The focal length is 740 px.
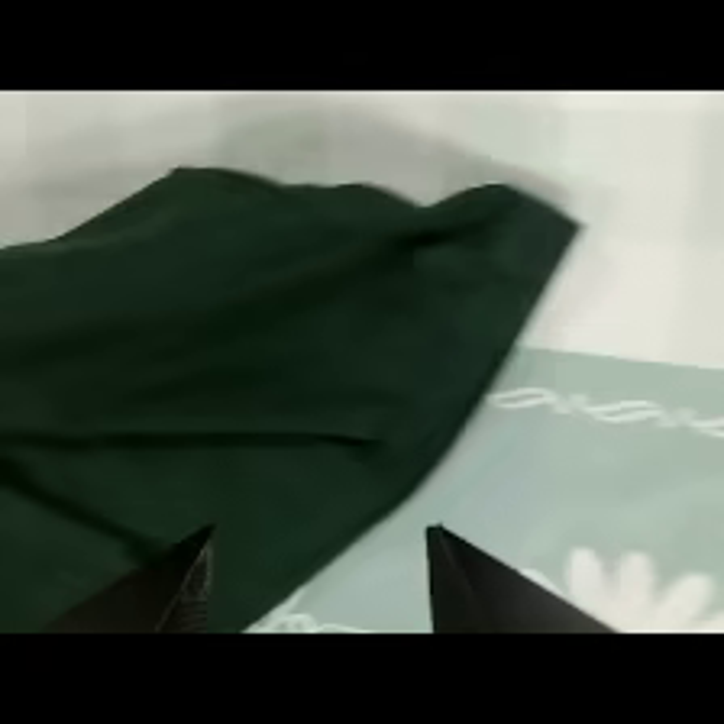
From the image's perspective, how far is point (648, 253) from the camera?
0.24 m

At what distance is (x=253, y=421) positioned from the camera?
29.2cm

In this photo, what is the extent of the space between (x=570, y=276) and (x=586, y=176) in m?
0.03

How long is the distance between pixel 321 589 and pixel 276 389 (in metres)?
0.10

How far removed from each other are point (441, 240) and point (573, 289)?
0.158 feet

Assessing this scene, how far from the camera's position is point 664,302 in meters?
0.25

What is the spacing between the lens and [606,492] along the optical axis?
274 mm

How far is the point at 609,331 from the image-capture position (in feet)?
0.84

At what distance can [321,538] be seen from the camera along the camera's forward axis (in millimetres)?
305

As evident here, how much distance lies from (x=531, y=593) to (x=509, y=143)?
0.16 metres

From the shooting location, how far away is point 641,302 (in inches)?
9.84

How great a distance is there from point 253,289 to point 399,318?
5.5 centimetres

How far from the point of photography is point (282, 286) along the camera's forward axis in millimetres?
272

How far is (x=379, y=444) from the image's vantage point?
288 millimetres

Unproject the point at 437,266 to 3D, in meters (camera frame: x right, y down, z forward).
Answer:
(0.044, -0.048, 0.261)

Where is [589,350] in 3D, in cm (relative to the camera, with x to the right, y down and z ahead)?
(9.7, -1.9, 26.0)

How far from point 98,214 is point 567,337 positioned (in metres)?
0.18

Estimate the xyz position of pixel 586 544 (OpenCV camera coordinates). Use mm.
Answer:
(104, 54, 282)
